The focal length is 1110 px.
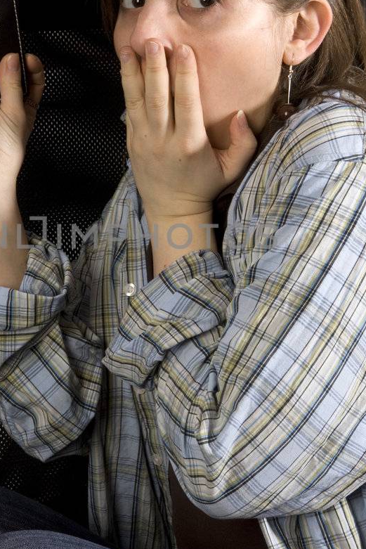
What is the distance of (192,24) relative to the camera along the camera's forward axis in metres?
0.96

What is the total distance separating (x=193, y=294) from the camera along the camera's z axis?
3.11 feet

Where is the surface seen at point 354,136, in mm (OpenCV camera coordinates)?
(141, -114, 923)

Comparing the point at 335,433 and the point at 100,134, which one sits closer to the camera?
the point at 335,433

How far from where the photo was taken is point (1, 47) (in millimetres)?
1016

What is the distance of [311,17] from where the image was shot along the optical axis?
39.6 inches

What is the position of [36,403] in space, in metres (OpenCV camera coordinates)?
(-0.14, 0.12, 1.07)

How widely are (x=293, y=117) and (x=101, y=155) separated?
286mm

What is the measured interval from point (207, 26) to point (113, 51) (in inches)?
8.5

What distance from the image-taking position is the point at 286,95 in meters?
1.02

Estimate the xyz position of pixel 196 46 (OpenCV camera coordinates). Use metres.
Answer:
(0.01, -0.20, 0.96)

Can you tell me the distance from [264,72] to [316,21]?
7 cm

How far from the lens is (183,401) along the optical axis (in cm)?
90

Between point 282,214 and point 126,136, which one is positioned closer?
point 282,214

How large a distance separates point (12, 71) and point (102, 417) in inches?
14.2

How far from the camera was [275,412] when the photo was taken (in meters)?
0.85

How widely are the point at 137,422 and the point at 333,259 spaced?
0.33 meters

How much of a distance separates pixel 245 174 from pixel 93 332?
245 millimetres

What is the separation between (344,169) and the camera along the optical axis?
90cm

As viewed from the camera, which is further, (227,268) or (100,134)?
(100,134)

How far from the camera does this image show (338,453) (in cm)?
86
